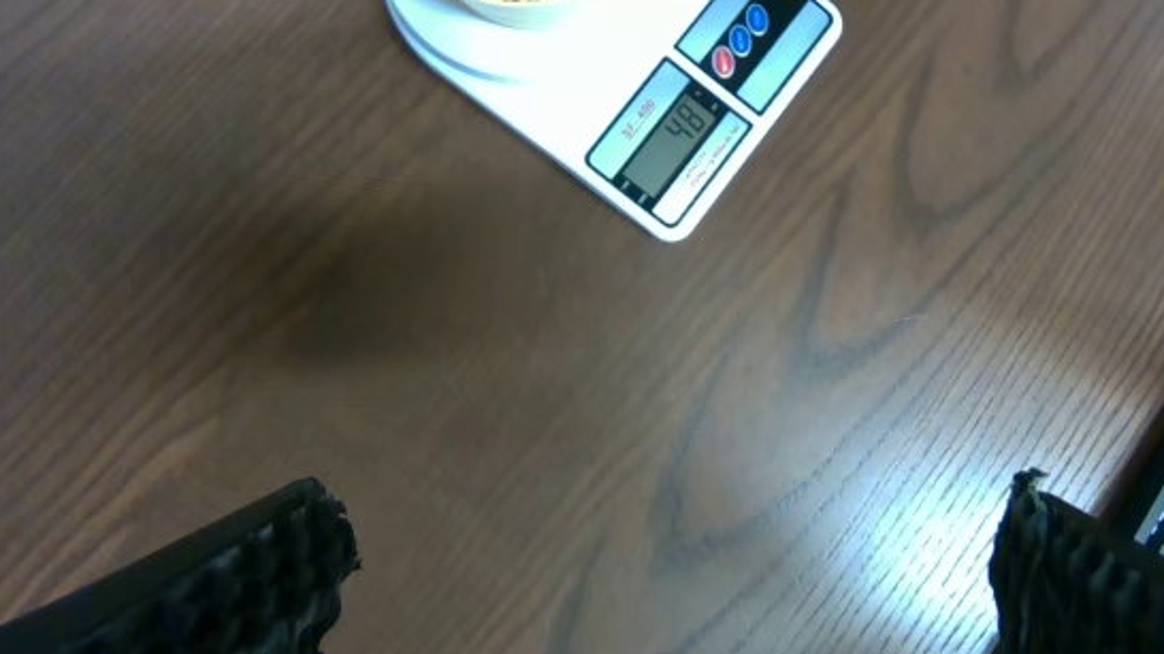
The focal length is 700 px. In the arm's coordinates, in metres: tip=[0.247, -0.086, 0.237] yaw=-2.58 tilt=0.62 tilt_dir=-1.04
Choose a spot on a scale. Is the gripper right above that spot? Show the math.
Scale: pixel (644, 90)
Spot straight below the gripper: (664, 439)
Offset right in the image ≈ -0.012 m
Offset up in the image ≈ 0.169 m
Image right, in the arm's axes = (cos(yaw), sin(yaw)) = (cos(-2.58), sin(-2.58)) = (-0.846, -0.533)
Image up, in the arm's axes = (-sin(yaw), cos(yaw)) = (0.533, -0.846)
Move = offset right · image right + offset up · image up = -0.012 · (-0.846, -0.533) + 0.169 · (0.533, -0.846) = (0.100, -0.137) m
New position = tip + move = (0.247, -0.086) + (0.100, -0.137) = (0.347, -0.223) m
Distance to move = √(0.100² + (-0.137)²) = 0.170 m
Lined up (within 0.02 m)? 0.170 ≥ 0.02, so no
